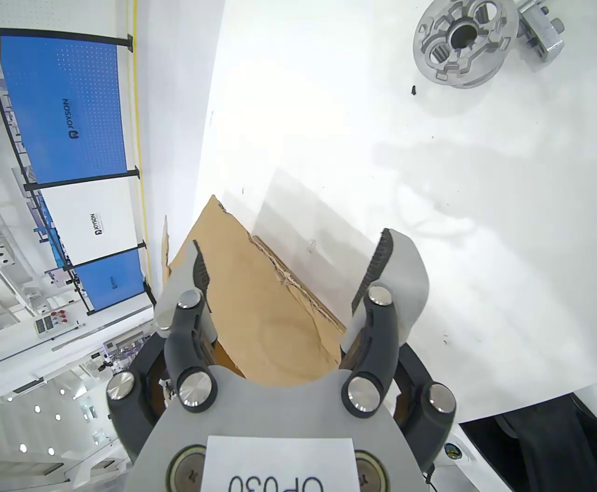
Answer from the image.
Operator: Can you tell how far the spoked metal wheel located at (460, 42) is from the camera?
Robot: 0.121 m.
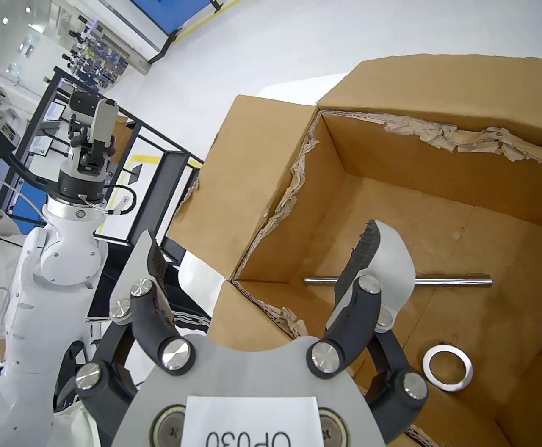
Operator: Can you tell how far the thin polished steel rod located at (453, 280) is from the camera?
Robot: 0.228 m.
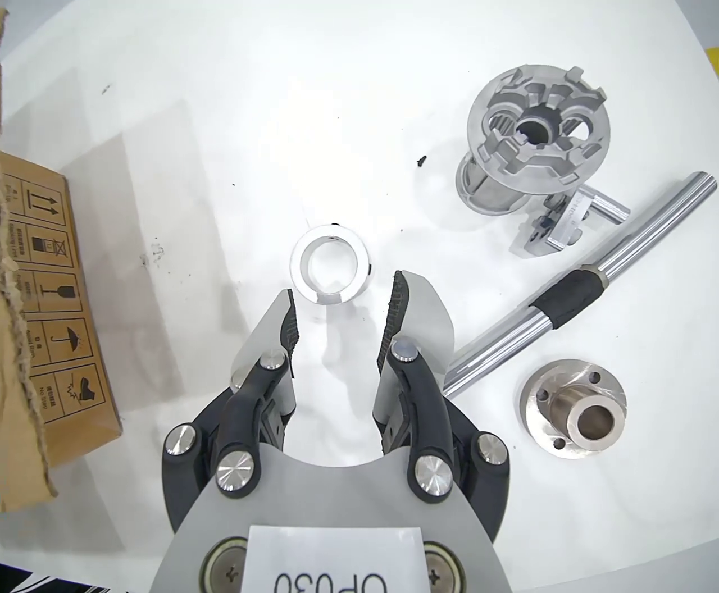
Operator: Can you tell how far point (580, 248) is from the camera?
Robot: 0.324 m.
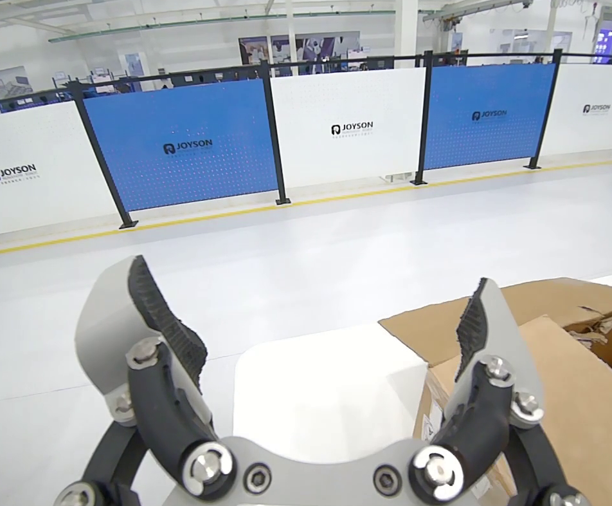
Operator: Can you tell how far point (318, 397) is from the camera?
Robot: 0.445 m.
